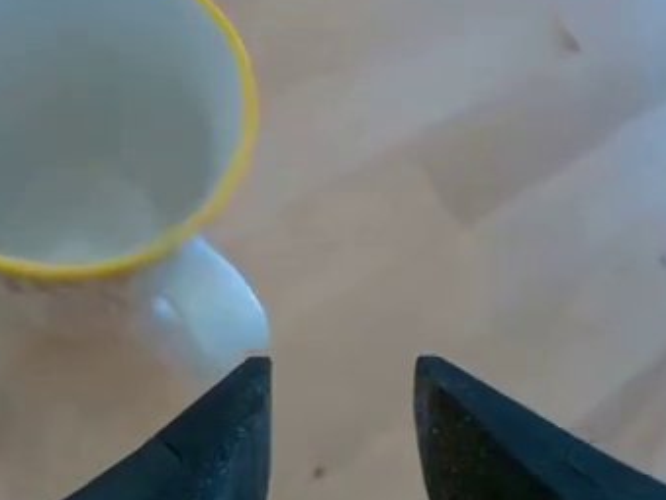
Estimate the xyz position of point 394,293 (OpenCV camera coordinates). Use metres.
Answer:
(0.025, 0.018, 0.266)

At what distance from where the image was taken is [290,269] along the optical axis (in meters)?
0.254

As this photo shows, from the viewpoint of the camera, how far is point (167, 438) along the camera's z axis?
0.072m

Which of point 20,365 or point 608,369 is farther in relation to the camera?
point 608,369

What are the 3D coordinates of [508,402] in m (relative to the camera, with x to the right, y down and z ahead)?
(0.024, 0.021, 0.088)

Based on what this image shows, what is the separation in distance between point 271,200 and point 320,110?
0.166 feet

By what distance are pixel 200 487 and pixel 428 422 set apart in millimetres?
45

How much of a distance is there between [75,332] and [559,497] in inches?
7.61

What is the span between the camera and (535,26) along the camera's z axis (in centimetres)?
34.4

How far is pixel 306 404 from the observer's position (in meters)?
0.238

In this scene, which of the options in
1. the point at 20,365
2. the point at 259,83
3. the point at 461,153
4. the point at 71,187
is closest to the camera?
the point at 20,365

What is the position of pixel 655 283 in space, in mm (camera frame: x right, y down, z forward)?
(153, 16, 314)

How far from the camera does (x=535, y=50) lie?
0.337m

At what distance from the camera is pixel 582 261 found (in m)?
0.303

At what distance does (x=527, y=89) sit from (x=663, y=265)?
108 millimetres

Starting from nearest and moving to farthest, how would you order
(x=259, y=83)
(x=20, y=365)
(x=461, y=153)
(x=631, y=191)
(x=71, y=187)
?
(x=20, y=365), (x=71, y=187), (x=259, y=83), (x=461, y=153), (x=631, y=191)

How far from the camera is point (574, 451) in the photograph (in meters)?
0.073

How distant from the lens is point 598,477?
67mm

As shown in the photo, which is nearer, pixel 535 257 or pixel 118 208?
pixel 118 208

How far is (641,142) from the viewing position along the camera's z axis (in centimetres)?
34.1

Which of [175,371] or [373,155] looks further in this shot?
[373,155]

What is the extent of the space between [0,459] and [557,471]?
19.2cm

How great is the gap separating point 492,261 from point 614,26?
17.1cm
